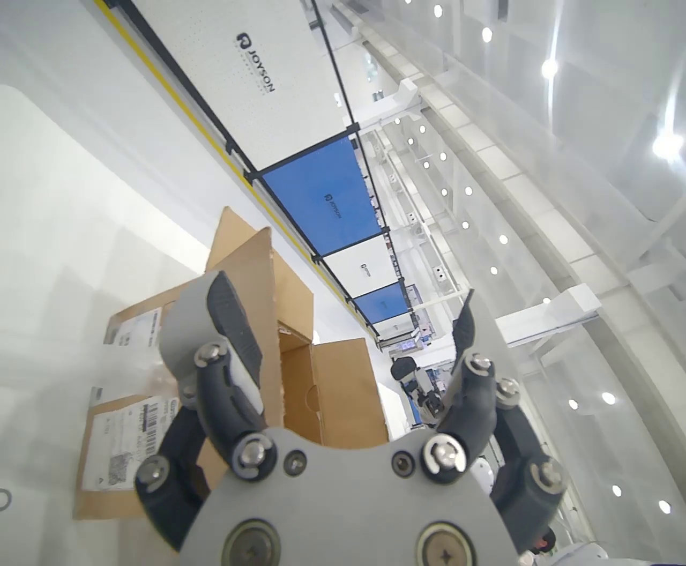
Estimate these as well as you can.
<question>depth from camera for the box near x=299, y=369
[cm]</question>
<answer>Roughly 53 cm from the viewpoint.</answer>
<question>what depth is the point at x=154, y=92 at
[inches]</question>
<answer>Depth: 60 in.</answer>
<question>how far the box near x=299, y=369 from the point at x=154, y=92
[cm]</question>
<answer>Around 208 cm, point to point.</answer>
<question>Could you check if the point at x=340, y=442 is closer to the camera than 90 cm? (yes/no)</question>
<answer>Yes</answer>
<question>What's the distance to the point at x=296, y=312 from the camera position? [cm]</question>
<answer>Its depth is about 51 cm.</answer>
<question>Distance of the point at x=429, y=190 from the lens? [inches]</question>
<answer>That's 292 in.</answer>
